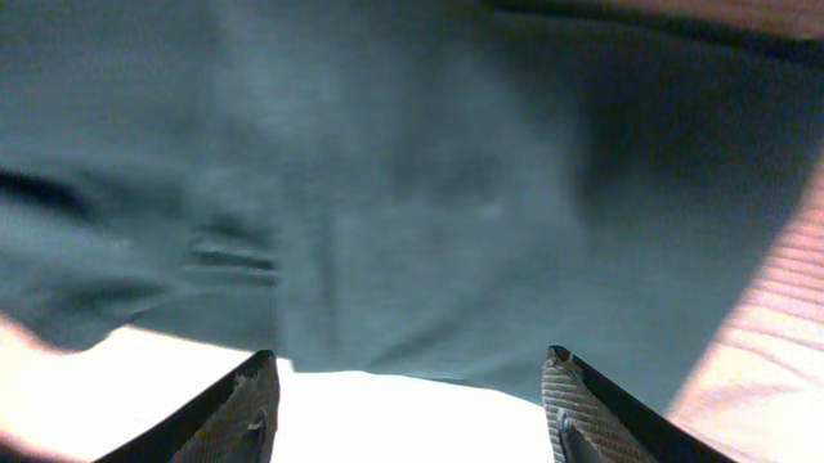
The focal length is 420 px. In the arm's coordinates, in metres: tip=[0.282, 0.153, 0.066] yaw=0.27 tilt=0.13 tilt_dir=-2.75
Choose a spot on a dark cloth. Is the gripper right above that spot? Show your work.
Dark cloth: pixel (416, 188)
Going straight down, the gripper lands at: (434, 232)
Error right in the image: about -0.008 m
Error up in the image: about 0.018 m
Image right, in the arm's axes = (cos(yaw), sin(yaw)) = (cos(0.27), sin(0.27)) = (0.964, 0.267)
Image up, in the arm's axes = (-sin(yaw), cos(yaw)) = (-0.267, 0.964)
Move = error right * image right + error up * image up = -0.008 * (0.964, 0.267) + 0.018 * (-0.267, 0.964) = (-0.013, 0.015) m
Goal = tip + move = (0.282, 0.153) + (-0.013, 0.015) = (0.269, 0.168) m
Distance to move = sqrt((-0.013)^2 + 0.015^2) = 0.01985 m
Lined up (within 0.02 m)? 0.01985 < 0.02, so yes
